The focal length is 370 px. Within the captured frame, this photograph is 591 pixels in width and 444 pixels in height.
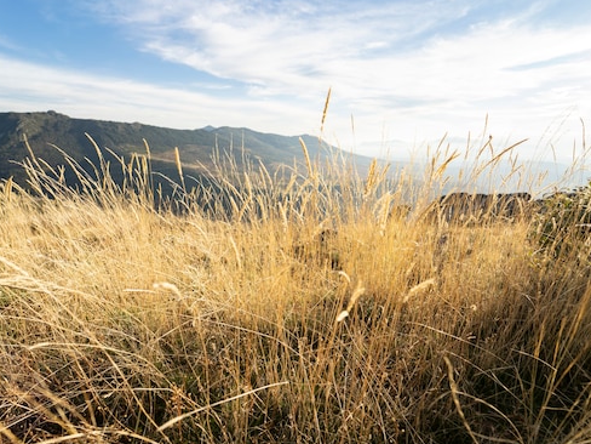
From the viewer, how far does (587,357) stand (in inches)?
67.8

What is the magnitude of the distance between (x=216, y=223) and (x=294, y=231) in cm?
95

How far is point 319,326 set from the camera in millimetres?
2098

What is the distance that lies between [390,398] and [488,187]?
1.95 meters

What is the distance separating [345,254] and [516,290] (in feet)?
3.36

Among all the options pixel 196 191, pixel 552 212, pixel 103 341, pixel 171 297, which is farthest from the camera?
pixel 196 191

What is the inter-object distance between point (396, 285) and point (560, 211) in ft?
5.04

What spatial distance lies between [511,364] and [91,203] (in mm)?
3720

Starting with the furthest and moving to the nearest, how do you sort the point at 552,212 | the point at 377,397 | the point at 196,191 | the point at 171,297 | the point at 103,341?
the point at 196,191 → the point at 552,212 → the point at 171,297 → the point at 103,341 → the point at 377,397

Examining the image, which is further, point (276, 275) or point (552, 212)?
point (552, 212)

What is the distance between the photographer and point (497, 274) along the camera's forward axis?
2.50 m

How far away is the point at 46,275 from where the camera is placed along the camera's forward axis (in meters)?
2.27

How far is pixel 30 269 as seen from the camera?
92.3 inches

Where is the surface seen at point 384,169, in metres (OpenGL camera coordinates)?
(0.57, 0.34, -2.48)

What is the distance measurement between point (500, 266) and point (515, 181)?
2.86 ft

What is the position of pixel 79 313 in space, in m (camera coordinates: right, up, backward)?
(-1.17, -0.50, -1.92)

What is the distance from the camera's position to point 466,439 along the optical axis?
1.41 m

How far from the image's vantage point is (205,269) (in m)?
2.92

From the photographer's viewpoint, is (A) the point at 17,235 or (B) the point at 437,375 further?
(A) the point at 17,235

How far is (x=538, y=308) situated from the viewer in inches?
73.9

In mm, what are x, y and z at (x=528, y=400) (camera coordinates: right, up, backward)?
(964, -745, -1580)

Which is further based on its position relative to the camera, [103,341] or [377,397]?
[103,341]

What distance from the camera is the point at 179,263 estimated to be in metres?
2.83
